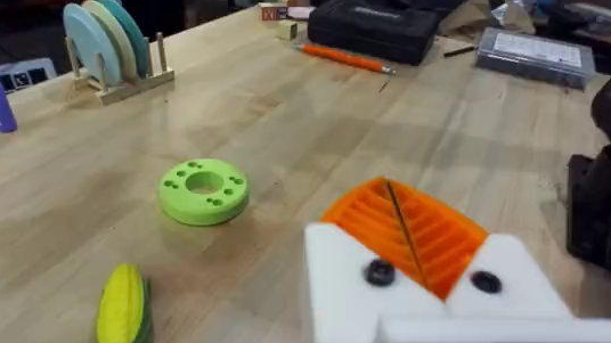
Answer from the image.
- Is the separation between the dish rack and the camera under 36 cm?
- no
- Estimate depth: the surface at (499, 54). Use centimetres.
- 78.7 cm
- Using depth, how far is the corn vegetable @ (122, 311) from the surface at (567, 104)? Use centimetres.
- 72.8 cm
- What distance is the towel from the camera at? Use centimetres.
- No towel in view, so I can't say.
